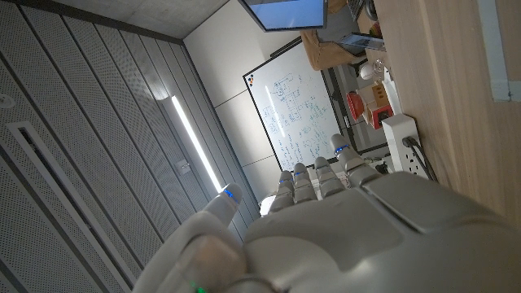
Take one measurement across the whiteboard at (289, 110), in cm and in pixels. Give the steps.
Actual size ~ 75.0 cm
Edges: (262, 122), (328, 95)
Apparent size = sqrt((328 - 262)**2 + (122 - 95)**2) = 71 px
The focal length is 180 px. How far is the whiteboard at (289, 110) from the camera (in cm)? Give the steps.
Depth = focal length * actual size / apparent size = 180 * 75.0 / 71 = 190.1 cm
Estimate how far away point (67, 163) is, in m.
1.053
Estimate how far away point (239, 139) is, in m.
2.570
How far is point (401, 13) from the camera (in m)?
0.302
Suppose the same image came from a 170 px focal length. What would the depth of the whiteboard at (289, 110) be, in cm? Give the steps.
Depth = focal length * actual size / apparent size = 170 * 75.0 / 71 = 179.6 cm
